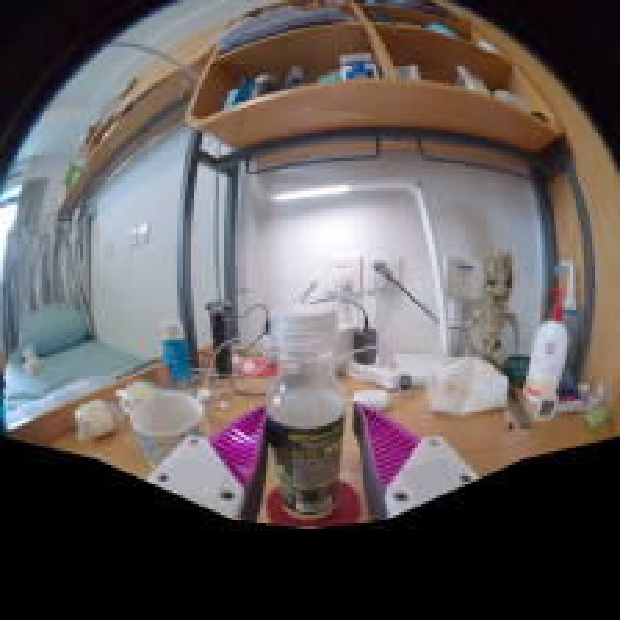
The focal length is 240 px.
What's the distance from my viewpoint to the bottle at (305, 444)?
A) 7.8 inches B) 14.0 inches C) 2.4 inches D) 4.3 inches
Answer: D
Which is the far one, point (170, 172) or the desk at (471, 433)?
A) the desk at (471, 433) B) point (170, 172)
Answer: B
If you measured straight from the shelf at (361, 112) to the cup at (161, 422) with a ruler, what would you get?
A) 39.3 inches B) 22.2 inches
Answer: B
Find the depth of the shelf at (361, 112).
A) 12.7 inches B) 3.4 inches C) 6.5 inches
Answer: A
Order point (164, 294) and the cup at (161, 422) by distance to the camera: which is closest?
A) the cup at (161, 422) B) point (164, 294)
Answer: A
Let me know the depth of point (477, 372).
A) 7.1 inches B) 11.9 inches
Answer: B
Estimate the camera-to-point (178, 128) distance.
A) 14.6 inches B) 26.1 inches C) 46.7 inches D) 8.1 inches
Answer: B
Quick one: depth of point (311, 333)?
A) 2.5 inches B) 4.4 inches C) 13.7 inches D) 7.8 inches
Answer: B
